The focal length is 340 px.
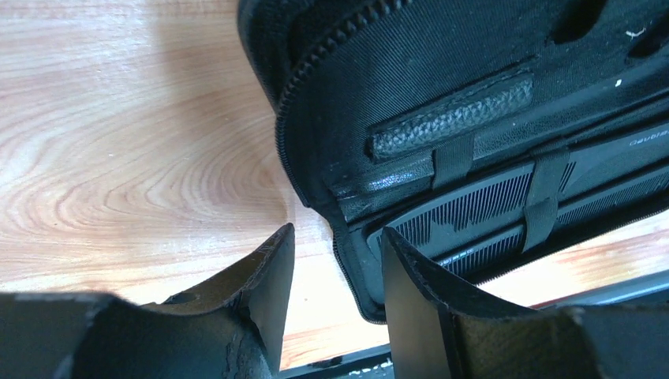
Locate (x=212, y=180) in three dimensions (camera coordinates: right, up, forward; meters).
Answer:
(-0.049, 0.005, 0.130)

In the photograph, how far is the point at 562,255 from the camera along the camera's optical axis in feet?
0.82

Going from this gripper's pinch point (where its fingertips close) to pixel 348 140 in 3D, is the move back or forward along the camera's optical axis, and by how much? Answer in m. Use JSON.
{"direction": "back", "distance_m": 0.025}

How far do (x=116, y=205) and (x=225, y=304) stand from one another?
87mm

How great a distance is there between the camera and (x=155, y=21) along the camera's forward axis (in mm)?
94

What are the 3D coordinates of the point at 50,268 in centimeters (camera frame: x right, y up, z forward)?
(-11.5, -3.0, 13.4)

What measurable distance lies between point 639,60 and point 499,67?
0.07 metres

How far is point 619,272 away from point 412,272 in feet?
1.05

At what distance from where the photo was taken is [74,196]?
0.12 meters

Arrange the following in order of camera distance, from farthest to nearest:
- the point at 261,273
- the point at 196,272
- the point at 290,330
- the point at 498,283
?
the point at 498,283, the point at 290,330, the point at 196,272, the point at 261,273

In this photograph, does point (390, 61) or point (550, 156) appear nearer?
point (390, 61)

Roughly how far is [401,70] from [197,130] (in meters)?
0.07

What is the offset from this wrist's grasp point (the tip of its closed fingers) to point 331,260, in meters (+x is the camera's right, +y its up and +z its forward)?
(-0.003, -0.018, 0.030)

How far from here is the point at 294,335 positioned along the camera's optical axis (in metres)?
0.22

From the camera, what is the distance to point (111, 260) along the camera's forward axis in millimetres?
140

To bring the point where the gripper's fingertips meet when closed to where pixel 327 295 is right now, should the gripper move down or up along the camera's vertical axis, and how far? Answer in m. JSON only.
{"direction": "down", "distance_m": 0.042}

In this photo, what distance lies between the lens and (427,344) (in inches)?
2.78

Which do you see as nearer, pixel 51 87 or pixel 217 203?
pixel 51 87

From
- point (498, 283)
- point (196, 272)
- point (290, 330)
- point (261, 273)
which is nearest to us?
point (261, 273)

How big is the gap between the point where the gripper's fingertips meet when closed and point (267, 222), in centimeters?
3.1

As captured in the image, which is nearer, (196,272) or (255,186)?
(255,186)

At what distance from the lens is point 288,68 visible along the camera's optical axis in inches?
4.06

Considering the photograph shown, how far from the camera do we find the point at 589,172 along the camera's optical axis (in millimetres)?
179

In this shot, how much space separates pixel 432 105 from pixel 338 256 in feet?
0.28

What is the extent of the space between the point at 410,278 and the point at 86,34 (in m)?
0.11

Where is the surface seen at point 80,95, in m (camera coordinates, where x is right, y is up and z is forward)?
(-0.077, 0.029, 0.100)

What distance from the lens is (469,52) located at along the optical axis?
114 millimetres
